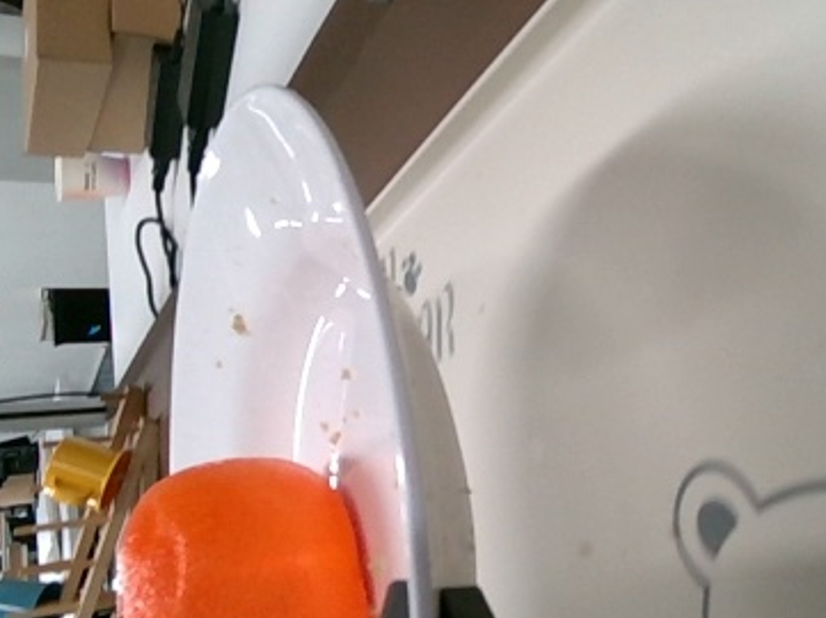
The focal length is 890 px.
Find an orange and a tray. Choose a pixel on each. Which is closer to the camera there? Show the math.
Orange: pixel (232, 589), depth ≈ 19.3 cm
Tray: pixel (733, 289), depth ≈ 23.5 cm
Compare the depths: 19.3 < 23.5
Closer to the camera: orange
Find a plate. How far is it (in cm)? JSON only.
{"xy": [264, 289], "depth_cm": 24.2}
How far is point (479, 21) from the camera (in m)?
0.355
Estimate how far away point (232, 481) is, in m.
0.212
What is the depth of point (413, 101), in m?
0.409
